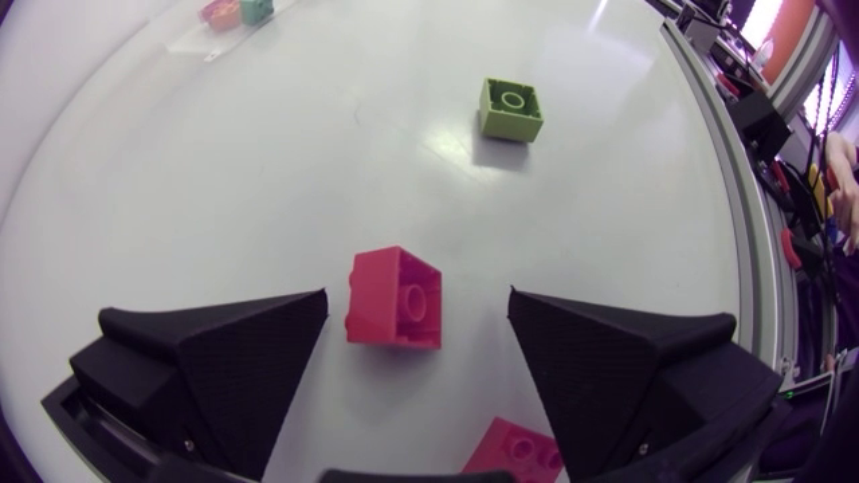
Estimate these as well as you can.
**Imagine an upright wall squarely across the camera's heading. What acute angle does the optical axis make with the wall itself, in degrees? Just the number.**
24

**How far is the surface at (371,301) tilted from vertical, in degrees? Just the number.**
64

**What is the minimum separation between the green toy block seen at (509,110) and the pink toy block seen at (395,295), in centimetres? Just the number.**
8.8

